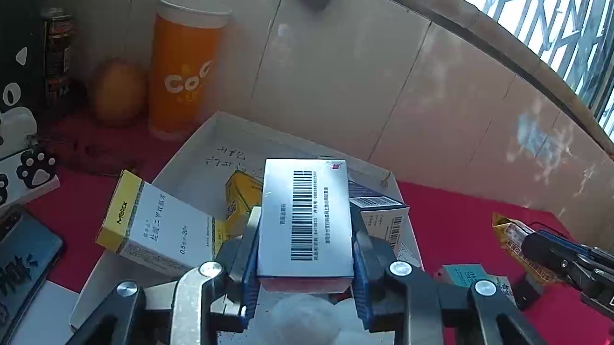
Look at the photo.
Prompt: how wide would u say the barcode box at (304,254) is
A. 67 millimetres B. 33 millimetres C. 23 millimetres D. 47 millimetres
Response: B

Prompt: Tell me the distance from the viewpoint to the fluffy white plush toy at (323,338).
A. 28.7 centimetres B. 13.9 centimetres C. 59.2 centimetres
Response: B

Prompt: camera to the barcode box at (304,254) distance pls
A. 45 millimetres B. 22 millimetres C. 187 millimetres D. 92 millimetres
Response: D

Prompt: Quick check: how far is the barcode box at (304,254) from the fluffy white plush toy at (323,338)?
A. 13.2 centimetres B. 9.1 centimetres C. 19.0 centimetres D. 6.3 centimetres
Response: B

